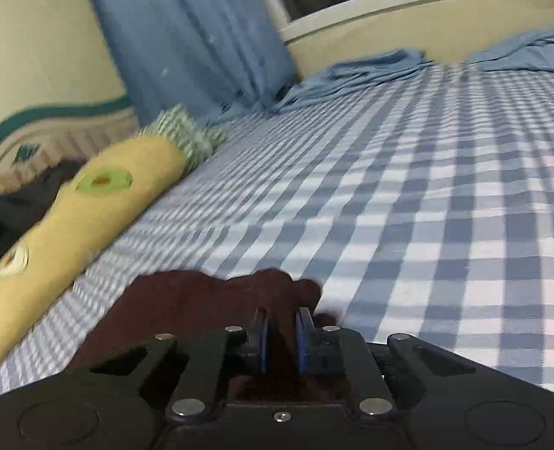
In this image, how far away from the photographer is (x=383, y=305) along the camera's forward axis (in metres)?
0.225

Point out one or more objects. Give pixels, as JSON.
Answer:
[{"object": "garment", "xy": [211, 298]}]

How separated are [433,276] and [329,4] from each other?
46.06 inches

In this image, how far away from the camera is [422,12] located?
774 millimetres

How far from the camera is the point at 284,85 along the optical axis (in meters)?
1.069

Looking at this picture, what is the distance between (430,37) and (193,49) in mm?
901

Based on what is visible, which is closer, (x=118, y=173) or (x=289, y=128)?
(x=118, y=173)

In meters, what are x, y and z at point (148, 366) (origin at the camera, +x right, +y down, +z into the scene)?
(-0.032, 0.034, 0.068)

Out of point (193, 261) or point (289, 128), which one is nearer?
point (193, 261)

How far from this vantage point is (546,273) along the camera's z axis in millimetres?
171

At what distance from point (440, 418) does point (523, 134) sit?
0.451 meters

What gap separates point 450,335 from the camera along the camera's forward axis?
17.8 centimetres

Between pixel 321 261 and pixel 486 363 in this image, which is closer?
pixel 486 363

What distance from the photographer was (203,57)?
44.96 inches

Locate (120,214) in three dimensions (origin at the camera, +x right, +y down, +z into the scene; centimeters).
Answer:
(-35.6, -2.7, 66.7)

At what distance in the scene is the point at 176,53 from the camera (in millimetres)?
1238

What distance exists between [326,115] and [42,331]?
2.622ft

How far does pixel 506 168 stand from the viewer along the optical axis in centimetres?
29.0
